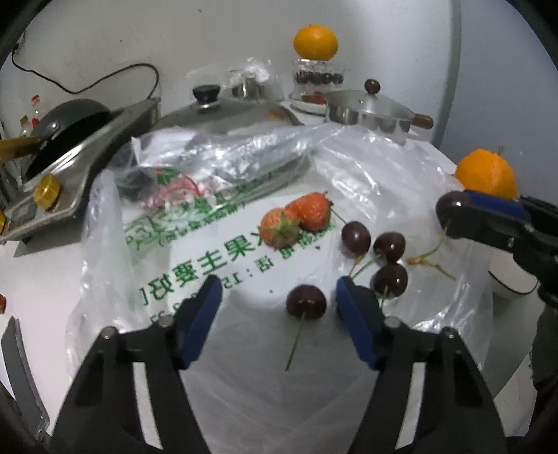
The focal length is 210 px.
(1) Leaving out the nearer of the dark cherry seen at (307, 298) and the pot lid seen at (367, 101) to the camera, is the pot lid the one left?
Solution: yes
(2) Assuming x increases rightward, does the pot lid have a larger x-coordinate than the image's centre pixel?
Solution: yes
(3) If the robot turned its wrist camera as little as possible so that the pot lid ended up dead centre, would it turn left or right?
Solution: right
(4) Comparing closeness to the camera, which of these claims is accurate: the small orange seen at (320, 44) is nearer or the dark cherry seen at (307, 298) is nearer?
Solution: the dark cherry is nearer
